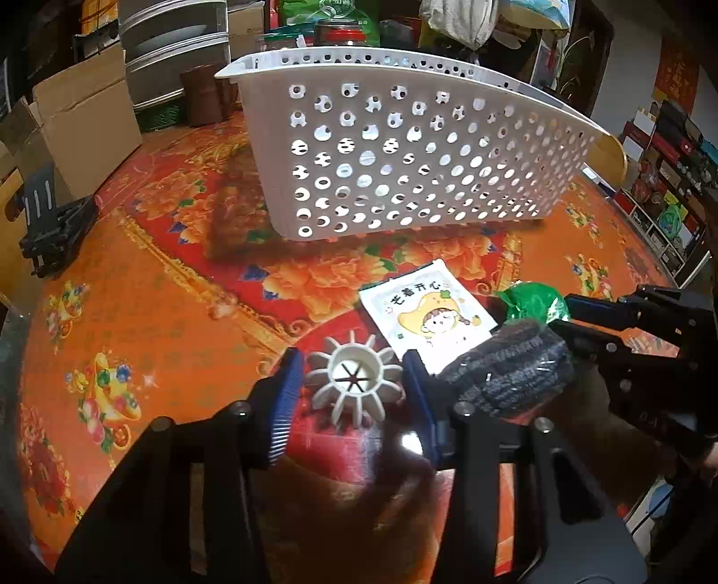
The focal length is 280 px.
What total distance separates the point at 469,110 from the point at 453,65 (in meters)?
0.234

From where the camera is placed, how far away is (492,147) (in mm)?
136

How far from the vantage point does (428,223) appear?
192 mm

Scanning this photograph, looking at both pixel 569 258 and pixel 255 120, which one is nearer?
pixel 255 120

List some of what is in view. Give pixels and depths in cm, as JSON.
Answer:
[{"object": "white finned cup", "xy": [352, 380], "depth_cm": 11.4}, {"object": "basket", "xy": [404, 157], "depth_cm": 13.9}, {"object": "green crumple", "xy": [532, 303], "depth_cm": 14.9}, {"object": "table", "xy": [157, 315], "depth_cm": 15.2}]

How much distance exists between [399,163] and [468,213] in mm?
83

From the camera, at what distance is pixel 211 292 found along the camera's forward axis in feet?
0.548

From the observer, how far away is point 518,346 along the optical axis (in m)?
0.113

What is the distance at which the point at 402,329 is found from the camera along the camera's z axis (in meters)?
0.146

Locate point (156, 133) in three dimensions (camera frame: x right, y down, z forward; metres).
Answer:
(-0.376, -0.290, 0.374)

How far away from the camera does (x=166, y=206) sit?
225mm

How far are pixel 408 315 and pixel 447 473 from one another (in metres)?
0.090

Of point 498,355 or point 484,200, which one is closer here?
point 498,355

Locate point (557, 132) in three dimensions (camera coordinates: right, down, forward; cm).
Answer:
(14.2, -10.4, 12.9)

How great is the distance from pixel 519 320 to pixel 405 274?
8.1 cm

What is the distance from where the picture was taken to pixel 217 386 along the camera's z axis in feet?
0.427

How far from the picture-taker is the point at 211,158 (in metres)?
0.284

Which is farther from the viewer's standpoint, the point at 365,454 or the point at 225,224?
the point at 225,224
